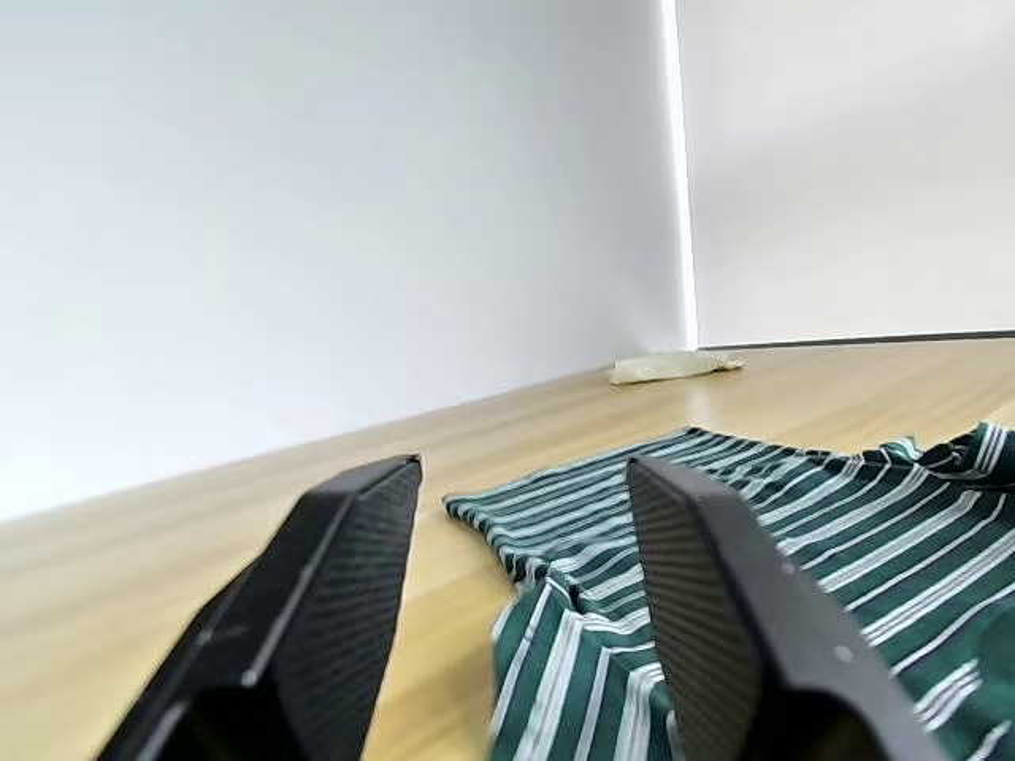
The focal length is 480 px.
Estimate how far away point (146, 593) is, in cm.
32.5
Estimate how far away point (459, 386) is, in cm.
78.4
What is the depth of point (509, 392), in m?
0.831
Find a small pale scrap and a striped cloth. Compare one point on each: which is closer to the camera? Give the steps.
Small pale scrap: at (673, 367), depth ≈ 81.1 cm
Striped cloth: at (869, 552), depth ≈ 24.6 cm
Depths: 24.6 < 81.1
Closer: striped cloth
